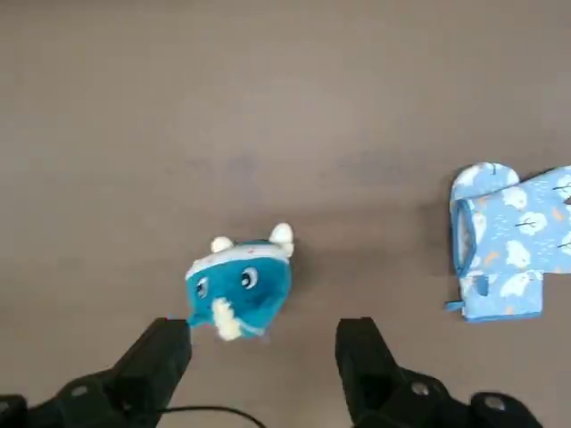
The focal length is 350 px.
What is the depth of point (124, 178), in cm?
57.3
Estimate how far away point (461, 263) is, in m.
0.55
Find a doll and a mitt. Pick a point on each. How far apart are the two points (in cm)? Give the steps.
Doll: at (239, 281), depth ≈ 41.5 cm
Mitt: at (508, 245), depth ≈ 52.7 cm
Offset in the image plane ≈ 39.9 cm
Depth offset = 52.7 − 41.5 = 11.2 cm
Straight-line distance = √(offset in the image plane² + depth offset²) = √(39.9² + 11.2²) = 41.4 cm
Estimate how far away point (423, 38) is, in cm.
52.5
